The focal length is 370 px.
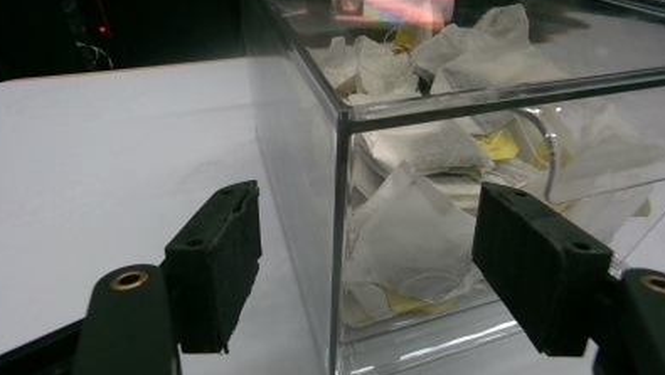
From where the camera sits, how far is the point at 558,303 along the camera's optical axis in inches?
2.62

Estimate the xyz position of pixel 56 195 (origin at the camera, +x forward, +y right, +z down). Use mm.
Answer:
(211, -161, 5)

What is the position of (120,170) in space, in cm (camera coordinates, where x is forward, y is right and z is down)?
(23.0, -13.4, -1.1)

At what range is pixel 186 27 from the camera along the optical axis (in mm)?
1582

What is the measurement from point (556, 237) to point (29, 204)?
253mm

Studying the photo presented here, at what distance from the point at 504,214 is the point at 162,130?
25.4cm

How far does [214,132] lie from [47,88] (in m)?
0.18

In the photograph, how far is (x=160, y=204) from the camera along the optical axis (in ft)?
0.68

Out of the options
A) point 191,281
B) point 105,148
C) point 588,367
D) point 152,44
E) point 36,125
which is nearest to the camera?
point 191,281

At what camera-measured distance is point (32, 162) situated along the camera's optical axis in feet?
0.77

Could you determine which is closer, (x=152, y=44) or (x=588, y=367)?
(x=588, y=367)

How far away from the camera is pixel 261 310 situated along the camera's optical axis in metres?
0.16

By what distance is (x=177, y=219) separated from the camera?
19.8 centimetres

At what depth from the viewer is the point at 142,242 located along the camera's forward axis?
185 millimetres

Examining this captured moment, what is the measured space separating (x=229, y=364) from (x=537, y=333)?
112 millimetres

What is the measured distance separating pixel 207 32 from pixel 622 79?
1.73 meters

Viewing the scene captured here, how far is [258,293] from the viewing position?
6.44 inches

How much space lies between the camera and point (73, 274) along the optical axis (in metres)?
0.17

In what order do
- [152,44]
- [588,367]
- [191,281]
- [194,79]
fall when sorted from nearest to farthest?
[191,281] → [588,367] → [194,79] → [152,44]

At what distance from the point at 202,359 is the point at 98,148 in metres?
0.18

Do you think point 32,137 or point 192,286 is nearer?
point 192,286

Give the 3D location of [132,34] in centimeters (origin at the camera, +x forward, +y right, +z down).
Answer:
(165.8, -91.6, -70.1)

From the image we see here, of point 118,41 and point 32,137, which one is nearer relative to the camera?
point 32,137
